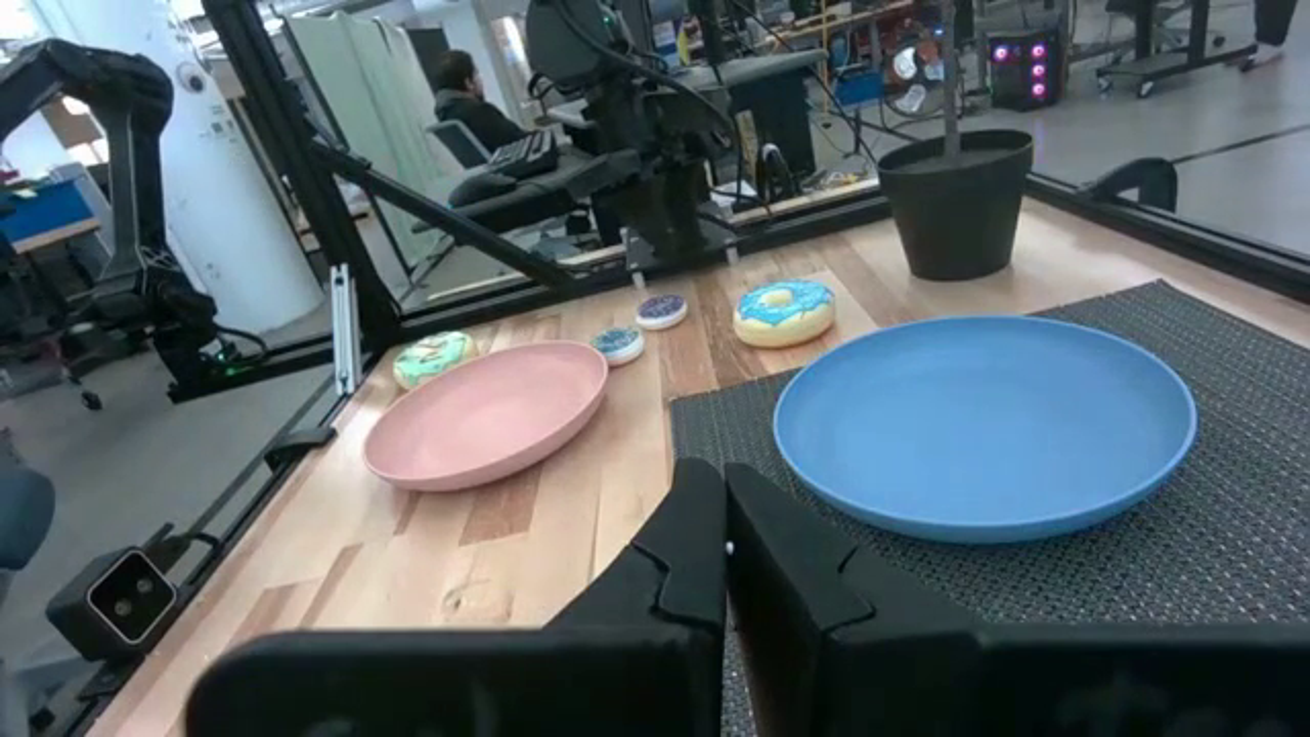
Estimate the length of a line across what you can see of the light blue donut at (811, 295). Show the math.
True span ≈ 7.1 cm
Opposite edges: (741, 315), (825, 287)
Apparent span = √((825 - 741)² + (315 - 287)²) = 89 px
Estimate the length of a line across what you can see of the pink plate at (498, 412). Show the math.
True span ≈ 18.4 cm
Opposite edges: (370, 466), (607, 371)
Apparent span = √((607 - 370)² + (466 - 371)²) = 255 px
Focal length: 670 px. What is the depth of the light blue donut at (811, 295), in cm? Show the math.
Distance from the camera = focal length × true span / apparent span = 670 × 7.1 / 89 = 53.4 cm
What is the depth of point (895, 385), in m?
0.409
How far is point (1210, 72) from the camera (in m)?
3.716
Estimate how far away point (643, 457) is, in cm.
43.3
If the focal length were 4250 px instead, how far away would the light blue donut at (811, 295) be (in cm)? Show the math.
Distance from the camera = focal length × true span / apparent span = 4250 × 7.1 / 89 = 339.0 cm
